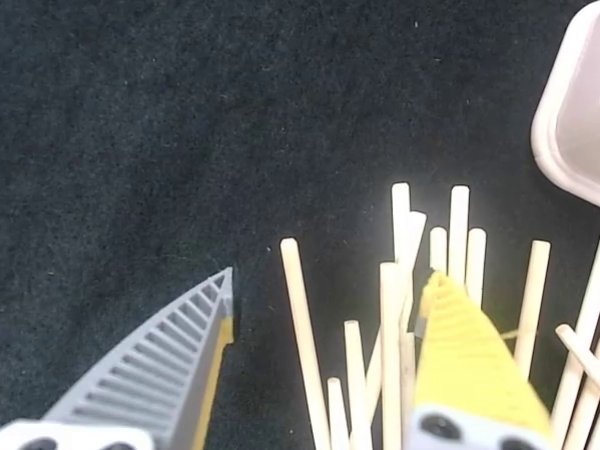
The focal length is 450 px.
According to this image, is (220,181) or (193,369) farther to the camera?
(220,181)

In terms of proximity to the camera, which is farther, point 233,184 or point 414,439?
point 233,184

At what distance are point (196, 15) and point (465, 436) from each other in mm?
146

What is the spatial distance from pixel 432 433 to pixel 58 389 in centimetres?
12.2

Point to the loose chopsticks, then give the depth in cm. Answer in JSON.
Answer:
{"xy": [392, 315], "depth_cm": 15.1}

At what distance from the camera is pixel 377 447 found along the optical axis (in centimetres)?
15.6

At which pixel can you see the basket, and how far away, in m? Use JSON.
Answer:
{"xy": [582, 103], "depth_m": 0.156}

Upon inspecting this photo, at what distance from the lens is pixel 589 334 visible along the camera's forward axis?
164 mm

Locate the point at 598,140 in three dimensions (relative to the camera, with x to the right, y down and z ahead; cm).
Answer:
(9.7, -2.8, 15.2)

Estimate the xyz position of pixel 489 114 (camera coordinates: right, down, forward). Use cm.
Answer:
(6.7, -3.9, 16.3)

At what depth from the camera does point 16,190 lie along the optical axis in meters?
0.147

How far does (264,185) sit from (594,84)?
4.51 inches

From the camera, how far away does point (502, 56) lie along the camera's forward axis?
16.4 cm

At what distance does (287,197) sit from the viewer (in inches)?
6.11

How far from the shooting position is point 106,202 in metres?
0.149

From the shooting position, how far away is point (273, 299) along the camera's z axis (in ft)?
0.504

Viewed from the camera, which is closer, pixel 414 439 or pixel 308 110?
pixel 414 439

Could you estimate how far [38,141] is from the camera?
14.8 cm

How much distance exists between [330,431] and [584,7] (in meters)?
0.175
